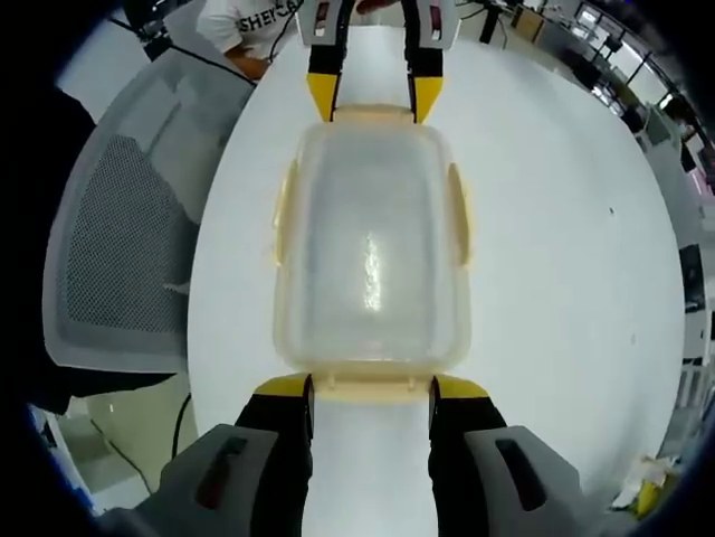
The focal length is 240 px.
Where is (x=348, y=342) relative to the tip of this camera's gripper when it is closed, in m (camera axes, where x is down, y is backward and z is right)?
(-0.005, -0.038, -0.025)

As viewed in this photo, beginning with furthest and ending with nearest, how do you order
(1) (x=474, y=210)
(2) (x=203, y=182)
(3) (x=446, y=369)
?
(2) (x=203, y=182) > (1) (x=474, y=210) > (3) (x=446, y=369)

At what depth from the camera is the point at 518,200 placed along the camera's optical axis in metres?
0.22

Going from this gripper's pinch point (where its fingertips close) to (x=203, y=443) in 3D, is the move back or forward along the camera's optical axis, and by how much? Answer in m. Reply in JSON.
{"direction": "back", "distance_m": 0.084}

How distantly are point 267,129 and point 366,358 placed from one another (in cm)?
28.5

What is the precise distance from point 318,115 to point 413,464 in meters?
0.39

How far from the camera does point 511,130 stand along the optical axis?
241mm

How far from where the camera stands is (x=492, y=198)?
21.6 centimetres

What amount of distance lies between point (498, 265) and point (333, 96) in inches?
7.96

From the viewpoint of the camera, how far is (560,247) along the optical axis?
20.5cm

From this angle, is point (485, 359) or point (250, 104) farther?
point (250, 104)

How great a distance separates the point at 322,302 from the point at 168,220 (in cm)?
22.2

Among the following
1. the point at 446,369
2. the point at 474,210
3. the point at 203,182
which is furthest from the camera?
the point at 203,182

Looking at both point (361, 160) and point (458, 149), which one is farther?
point (458, 149)

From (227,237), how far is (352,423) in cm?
21.3

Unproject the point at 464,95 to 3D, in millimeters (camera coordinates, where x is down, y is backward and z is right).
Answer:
(-263, -255, 145)

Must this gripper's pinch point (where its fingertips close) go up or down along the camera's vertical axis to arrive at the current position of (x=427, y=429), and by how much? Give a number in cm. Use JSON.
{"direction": "down", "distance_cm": 8.1}

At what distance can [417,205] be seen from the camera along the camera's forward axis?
0.19 metres

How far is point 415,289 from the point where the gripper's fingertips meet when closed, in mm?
69

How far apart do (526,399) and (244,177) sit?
1.257 feet

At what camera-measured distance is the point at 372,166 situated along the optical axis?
0.20m

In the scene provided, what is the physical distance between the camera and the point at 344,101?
24.7cm

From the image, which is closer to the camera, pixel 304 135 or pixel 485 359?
pixel 485 359

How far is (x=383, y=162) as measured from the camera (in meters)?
0.20

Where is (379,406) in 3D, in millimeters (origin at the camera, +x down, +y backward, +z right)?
(112, -177, 11)

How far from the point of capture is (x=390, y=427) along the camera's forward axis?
0.17 m

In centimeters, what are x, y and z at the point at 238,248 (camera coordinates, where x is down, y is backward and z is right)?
(-2.4, -20.7, -12.5)
